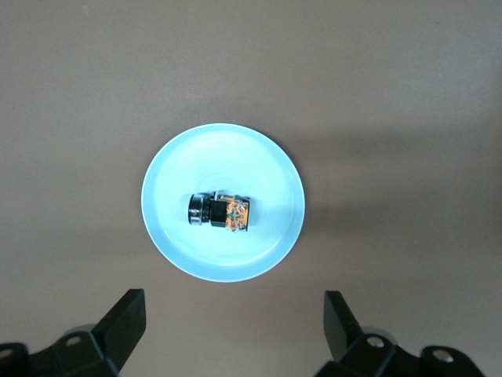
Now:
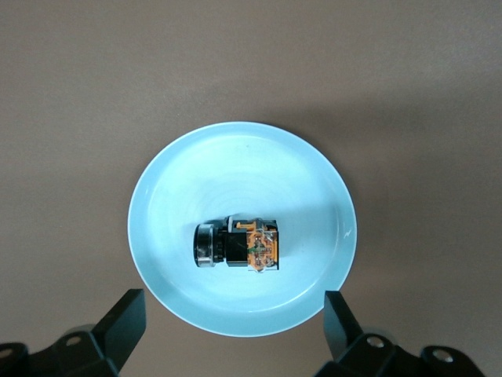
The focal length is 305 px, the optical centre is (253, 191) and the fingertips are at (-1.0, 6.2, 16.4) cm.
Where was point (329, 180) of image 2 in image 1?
[290, 174]
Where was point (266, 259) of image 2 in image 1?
[239, 223]
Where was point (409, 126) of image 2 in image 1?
[352, 147]
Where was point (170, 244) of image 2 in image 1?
[170, 207]
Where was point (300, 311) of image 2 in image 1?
[260, 265]
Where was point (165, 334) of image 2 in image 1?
[160, 277]
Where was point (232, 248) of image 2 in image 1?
[216, 212]
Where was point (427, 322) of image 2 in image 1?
[352, 281]
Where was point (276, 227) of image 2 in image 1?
[248, 201]
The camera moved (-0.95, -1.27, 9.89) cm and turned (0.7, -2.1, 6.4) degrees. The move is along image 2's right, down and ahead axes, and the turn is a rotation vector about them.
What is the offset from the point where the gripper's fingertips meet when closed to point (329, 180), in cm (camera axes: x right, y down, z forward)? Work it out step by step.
Same point in image 1: (290, 174)
Lens distortion: small
Corrected for the turn = (290, 174) rotated by (-0.7, 2.1, -6.4) degrees = (299, 173)
Disparity in x = 299 - 329 = -30 px
Pixels from centre = 299 - 253 = 46 px
Depth = (focal length × move right - pixels from centre × move ahead) / disparity = (305 × (-0.95) - 46 × 9.89) / (-30) = (-289.75 - 454.94) / (-30) = -744.69 / (-30) = 24.8 cm
Right of the camera = (x - centre x) × depth / focal length = (329 - 253) × 24.8 / 305 = 6.2 cm
Down from the camera = (y - centre y) × depth / focal length = (180 - 191) × 24.8 / 305 = -0.9 cm
Offset = (right, down, depth) - fingertips = (6.2, -0.9, 24.8) - (-1.0, 6.2, 16.4) = (7.2, -7.1, 8.4) cm
Would the fingertips close on that exact spot? no
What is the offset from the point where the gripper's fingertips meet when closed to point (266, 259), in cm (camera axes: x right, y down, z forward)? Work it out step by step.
Same point in image 1: (239, 223)
Lens distortion: small
Corrected for the turn = (239, 223) rotated by (-0.7, 2.1, -6.4) degrees = (254, 227)
Disparity in y = 227 - 259 = -32 px
Pixels from centre = 227 - 191 = 36 px
Depth = (focal length × move down - pixels from centre × move ahead) / disparity = (305 × (-1.27) - 36 × 9.89) / (-32) = (-387.35 - 356.04) / (-32) = -743.39 / (-32) = 23.2 cm
Right of the camera = (x - centre x) × depth / focal length = (266 - 253) × 23.2 / 305 = 1.0 cm
Down from the camera = (y - centre y) × depth / focal length = (259 - 191) × 23.2 / 305 = 5.2 cm
Offset = (right, down, depth) - fingertips = (1.0, 5.2, 23.2) - (-1.0, 6.2, 16.4) = (2.0, -1.0, 6.8) cm
Would the fingertips close on that exact spot? no
